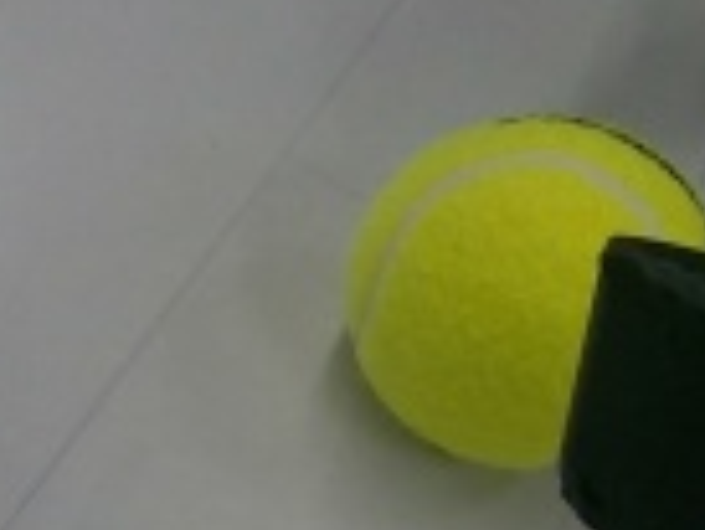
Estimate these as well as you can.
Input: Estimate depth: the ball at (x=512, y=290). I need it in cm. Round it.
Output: 20 cm
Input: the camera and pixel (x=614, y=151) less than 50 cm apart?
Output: yes
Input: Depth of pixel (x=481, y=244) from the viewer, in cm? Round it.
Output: 20 cm
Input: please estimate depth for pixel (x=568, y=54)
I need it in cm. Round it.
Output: 35 cm
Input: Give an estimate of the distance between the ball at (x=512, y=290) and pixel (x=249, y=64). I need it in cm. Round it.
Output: 13 cm
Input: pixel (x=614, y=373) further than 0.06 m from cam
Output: yes
